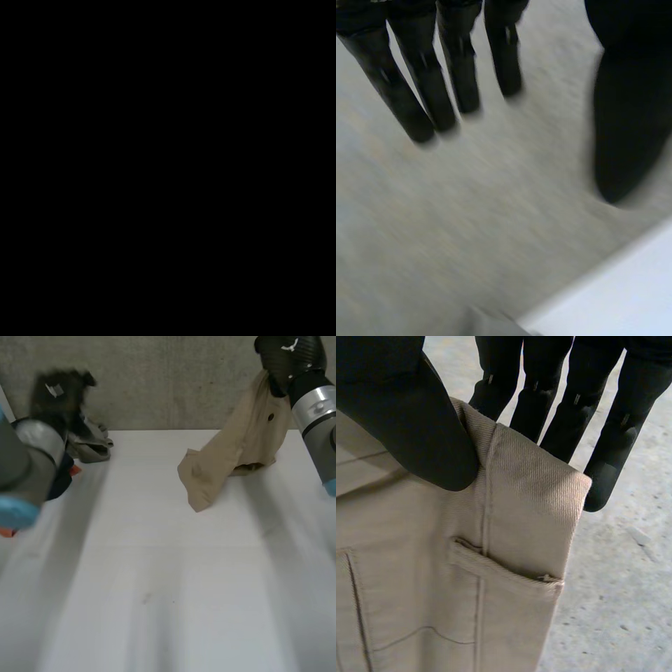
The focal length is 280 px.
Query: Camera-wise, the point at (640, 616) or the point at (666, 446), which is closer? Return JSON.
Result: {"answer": "point at (640, 616)"}
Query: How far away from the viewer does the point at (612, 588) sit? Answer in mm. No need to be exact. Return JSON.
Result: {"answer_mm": 468}
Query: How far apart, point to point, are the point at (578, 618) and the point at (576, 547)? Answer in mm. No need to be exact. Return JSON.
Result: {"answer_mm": 119}
